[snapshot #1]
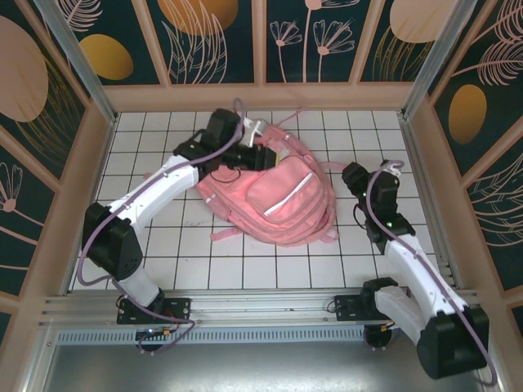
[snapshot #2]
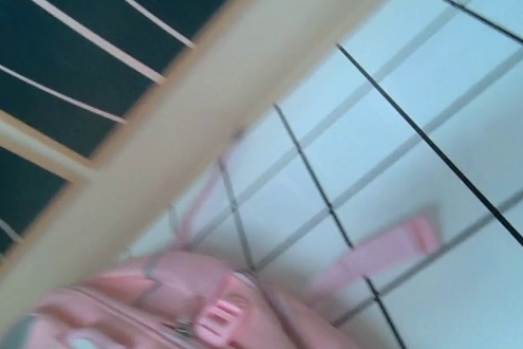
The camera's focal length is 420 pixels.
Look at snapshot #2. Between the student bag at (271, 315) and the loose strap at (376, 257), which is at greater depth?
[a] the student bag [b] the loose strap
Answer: b
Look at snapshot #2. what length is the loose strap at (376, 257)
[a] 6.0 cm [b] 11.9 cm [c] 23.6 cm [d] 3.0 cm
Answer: b
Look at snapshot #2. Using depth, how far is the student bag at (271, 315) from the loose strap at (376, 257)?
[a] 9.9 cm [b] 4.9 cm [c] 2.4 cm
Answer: a
